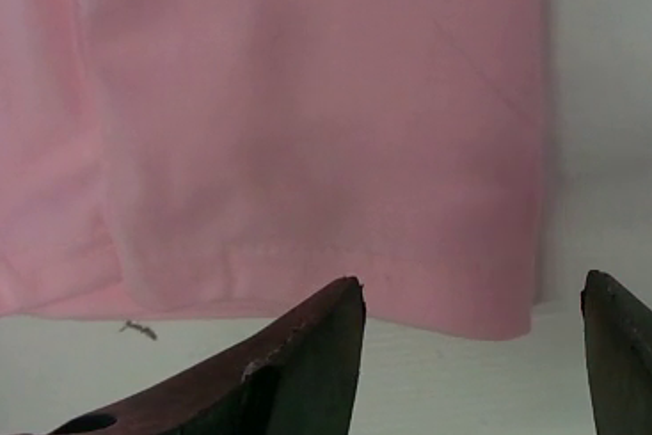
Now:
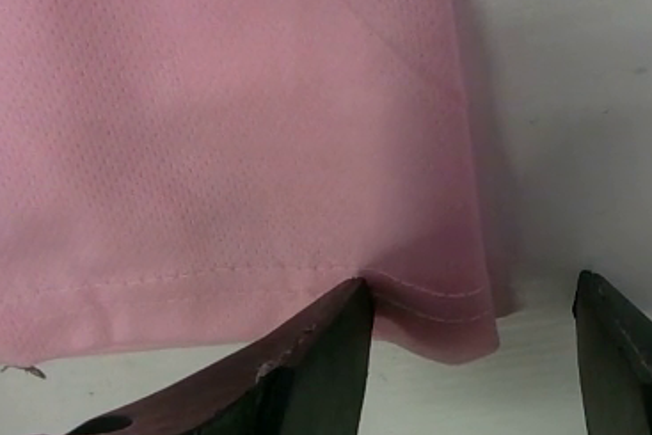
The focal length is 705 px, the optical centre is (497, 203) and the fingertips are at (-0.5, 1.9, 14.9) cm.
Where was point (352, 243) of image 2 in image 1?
[427, 237]
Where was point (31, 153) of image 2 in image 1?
[212, 147]
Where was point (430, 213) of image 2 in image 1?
[497, 215]
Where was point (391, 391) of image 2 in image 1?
[445, 367]
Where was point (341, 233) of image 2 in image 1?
[420, 229]
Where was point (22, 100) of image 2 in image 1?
[212, 107]
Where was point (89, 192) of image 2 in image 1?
[245, 179]
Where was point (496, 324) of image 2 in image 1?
[531, 310]
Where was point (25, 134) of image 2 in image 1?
[213, 132]
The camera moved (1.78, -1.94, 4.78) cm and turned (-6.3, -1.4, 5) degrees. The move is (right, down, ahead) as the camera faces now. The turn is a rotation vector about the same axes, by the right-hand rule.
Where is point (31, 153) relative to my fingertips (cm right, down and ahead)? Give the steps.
In image 1: (212, 147)
Lens distortion: small
Corrected for the turn = (212, 147) rotated by (6.3, 1.4, -5) degrees = (221, 94)
Shift in x = 221 − 31 = 190 px
Pixels from centre = 221 − 497 = -276 px
Depth = (focal length × move right − pixels from centre × move ahead) / shift = (705 × 1.78 − (-276) × 4.78) / 190 = (1254.9 − (-1319.28)) / 190 = 2574.18 / 190 = 13.5 cm
Right of the camera ≈ -9.1 cm
Down from the camera ≈ -1.0 cm
From the fingertips = (right, down, depth) − fingertips = (-9.1, -1.0, 13.5) − (-0.5, 1.9, 14.9) = (-8.6, -2.9, -1.4) cm
Would closing now pinch that exact spot? no
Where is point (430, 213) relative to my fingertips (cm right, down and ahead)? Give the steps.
In image 1: (497, 215)
Lens distortion: small
Corrected for the turn = (497, 215) rotated by (6.3, 1.4, -5) degrees = (512, 137)
Shift in x = 512 − 430 = 82 px
Pixels from centre = 512 − 497 = 15 px
Depth = (focal length × move right − pixels from centre × move ahead) / shift = (705 × 1.78 − 15 × 4.78) / 82 = (1254.9 − 71.7) / 82 = 1183.2 / 82 = 14.4 cm
Right of the camera = (x − centre x) × depth / focal length = (430 − 497) × 14.4 / 705 = -1.4 cm
Down from the camera = (y − centre y) × depth / focal length = (213 − 203) × 14.4 / 705 = 0.2 cm
From the fingertips = (right, down, depth) − fingertips = (-1.4, 0.2, 14.4) − (-0.5, 1.9, 14.9) = (-0.9, -1.7, -0.5) cm
Would closing now pinch that exact spot? maybe
